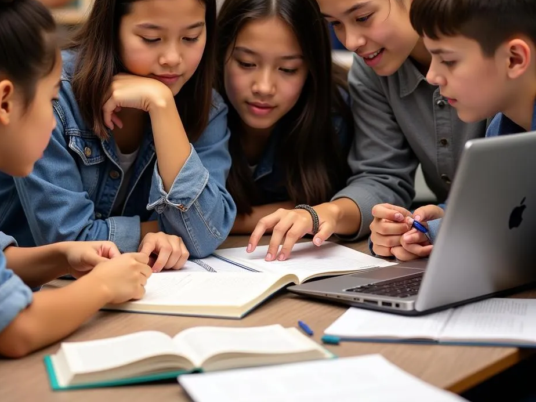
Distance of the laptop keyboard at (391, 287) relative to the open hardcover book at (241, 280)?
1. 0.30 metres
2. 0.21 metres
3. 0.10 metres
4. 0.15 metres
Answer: 2.
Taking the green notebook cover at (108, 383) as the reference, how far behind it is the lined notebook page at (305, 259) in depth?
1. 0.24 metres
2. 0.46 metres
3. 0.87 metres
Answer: 2.
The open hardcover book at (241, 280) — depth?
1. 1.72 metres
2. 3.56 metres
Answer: 1.
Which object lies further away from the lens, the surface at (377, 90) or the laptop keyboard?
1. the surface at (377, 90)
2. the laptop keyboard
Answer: 1.
